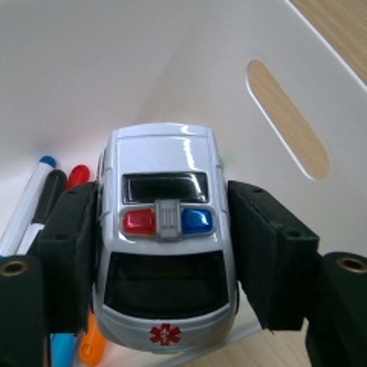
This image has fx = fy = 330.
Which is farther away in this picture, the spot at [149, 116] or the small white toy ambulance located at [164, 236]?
The spot at [149, 116]
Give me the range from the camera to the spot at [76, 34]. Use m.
Around 0.193 m
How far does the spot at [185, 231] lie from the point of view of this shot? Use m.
Around 0.085 m
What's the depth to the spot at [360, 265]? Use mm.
Around 76 mm
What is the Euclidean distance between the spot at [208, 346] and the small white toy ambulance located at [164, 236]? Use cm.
Around 3.0 cm
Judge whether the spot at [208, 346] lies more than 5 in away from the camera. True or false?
False
